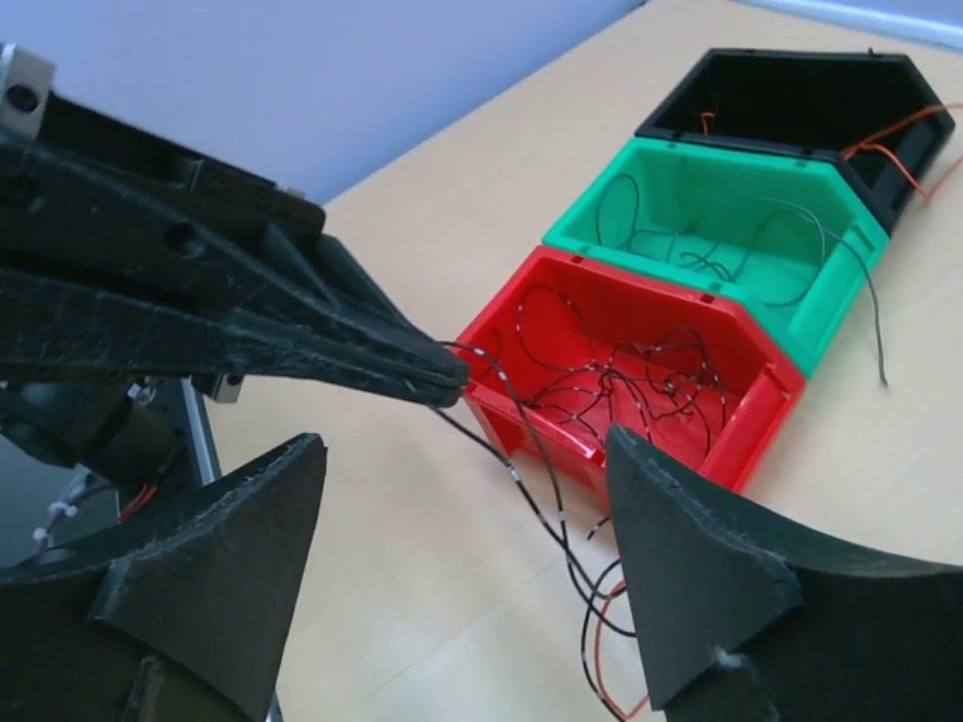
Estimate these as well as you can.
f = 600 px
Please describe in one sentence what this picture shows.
A black robotic gripper holds a thin, dark wire above a light-coloured table, on which red, green and black bins containing wires stand in a row, while two dark gripper fingers appear in the foreground.
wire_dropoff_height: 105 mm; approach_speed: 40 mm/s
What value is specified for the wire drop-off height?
The specified wire drop-off height is 105 mm.
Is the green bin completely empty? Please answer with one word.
No
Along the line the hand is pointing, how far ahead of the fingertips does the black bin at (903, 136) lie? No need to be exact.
Around 30 cm forward.
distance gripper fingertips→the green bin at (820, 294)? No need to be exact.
My estimate: 29 cm.
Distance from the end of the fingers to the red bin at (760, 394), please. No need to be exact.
23 cm.
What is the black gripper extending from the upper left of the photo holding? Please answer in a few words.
A thin black wire with white markings
